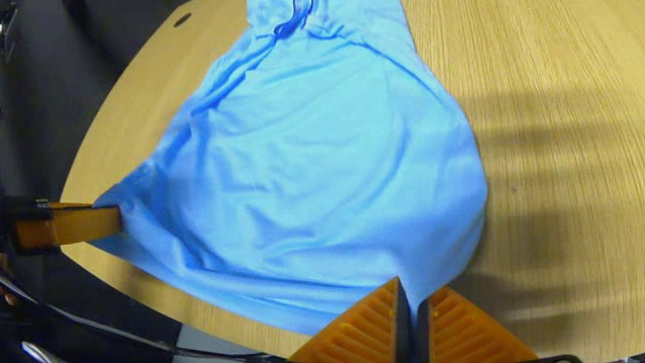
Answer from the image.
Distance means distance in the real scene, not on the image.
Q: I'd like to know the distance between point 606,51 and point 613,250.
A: 197 millimeters
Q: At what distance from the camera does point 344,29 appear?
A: 305 millimeters
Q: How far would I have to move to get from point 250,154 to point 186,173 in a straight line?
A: 82 millimeters
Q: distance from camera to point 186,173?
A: 311 millimeters
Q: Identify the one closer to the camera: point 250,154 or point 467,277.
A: point 467,277
